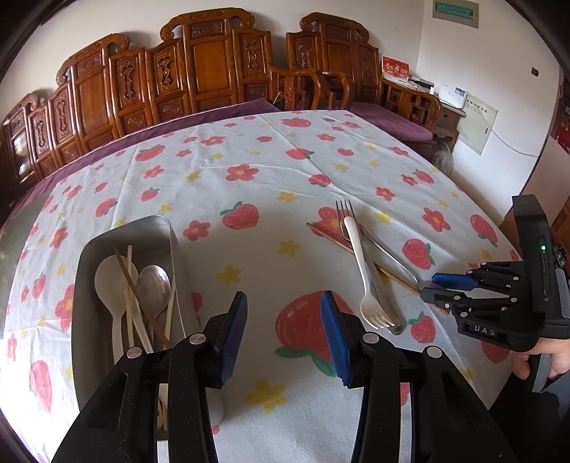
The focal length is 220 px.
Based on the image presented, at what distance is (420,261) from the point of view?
0.791 feet

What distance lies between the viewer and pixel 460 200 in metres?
0.341

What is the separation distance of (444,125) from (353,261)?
62.78 inches

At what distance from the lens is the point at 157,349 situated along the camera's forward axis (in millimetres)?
158

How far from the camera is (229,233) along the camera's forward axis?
26.0 centimetres

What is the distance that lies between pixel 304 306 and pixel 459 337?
0.188m

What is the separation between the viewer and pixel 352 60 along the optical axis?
1.027 meters

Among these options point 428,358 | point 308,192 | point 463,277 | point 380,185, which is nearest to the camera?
point 428,358

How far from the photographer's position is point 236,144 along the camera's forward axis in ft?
1.391

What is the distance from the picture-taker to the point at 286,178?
33.9 cm

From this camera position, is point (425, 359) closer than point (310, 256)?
Yes

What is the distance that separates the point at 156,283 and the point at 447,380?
9.17 inches

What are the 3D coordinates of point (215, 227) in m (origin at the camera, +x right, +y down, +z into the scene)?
(-0.087, -0.019, 0.266)

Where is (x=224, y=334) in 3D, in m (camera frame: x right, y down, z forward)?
(-0.024, 0.037, 0.080)

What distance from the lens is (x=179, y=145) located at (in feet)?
1.426

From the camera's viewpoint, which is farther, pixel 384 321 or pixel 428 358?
pixel 384 321

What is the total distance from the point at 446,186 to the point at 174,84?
1.258m

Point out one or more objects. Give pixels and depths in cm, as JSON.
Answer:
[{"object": "grey metal tray", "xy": [171, 235], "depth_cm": 18.8}]
